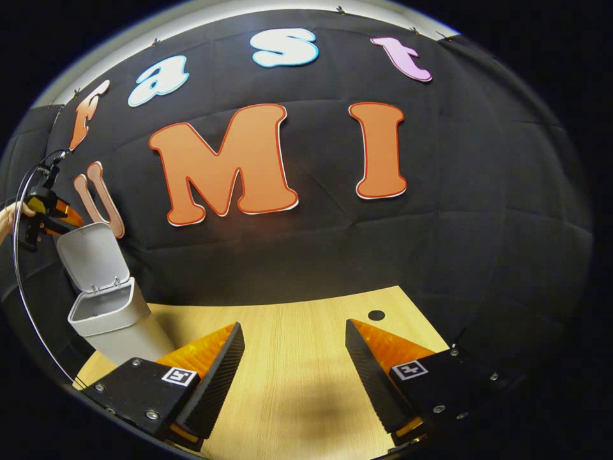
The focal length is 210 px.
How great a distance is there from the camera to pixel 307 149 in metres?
0.50

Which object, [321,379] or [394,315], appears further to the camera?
[394,315]

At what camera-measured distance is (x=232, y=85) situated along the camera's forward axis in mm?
400

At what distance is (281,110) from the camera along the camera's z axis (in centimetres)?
44.7

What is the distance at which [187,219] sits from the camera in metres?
0.52

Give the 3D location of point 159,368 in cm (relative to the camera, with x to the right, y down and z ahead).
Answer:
(-7.0, 7.8, 5.9)

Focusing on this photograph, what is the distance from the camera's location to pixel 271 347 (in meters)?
0.51

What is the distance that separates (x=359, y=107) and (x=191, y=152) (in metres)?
0.48

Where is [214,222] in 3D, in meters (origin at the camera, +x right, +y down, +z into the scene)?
(-0.261, -0.027, 0.543)

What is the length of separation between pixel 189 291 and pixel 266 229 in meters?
0.41

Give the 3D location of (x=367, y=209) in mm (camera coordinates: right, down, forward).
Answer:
(183, -68, 596)

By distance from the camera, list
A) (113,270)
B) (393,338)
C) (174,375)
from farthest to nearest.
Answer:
1. (113,270)
2. (393,338)
3. (174,375)

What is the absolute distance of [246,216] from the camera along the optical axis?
1.805 feet

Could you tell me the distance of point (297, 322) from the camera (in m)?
0.62

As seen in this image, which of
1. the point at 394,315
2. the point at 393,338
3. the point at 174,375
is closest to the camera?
the point at 174,375

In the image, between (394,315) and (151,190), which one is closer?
(151,190)

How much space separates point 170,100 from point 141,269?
672mm

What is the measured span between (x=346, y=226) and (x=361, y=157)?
0.23 metres

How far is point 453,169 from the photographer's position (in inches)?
22.56

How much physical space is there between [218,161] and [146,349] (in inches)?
22.59

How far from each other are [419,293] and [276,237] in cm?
68.2

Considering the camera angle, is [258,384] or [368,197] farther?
[368,197]

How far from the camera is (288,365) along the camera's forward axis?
0.44m
